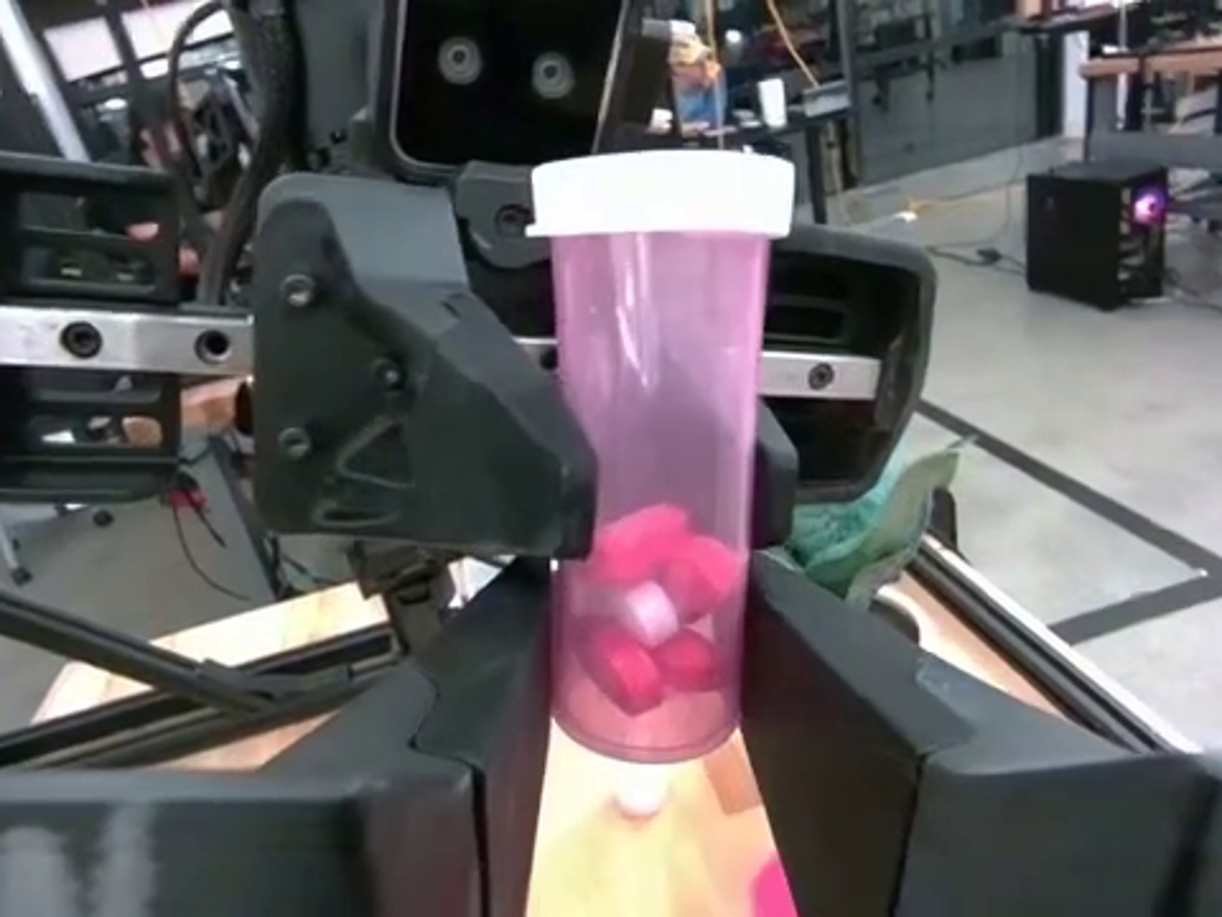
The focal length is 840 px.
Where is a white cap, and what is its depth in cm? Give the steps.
Location: (663, 189)
Opposite edges: (533, 193), (793, 193)
Apparent span = 793 - 533 = 260 px
True span ≈ 2.5 cm
Distance from the camera = focal length · true span / apparent span = 840 · 2.5 / 260 = 8.1 cm
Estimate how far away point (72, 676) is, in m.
0.75
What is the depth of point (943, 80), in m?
4.86
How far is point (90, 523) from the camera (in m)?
3.31
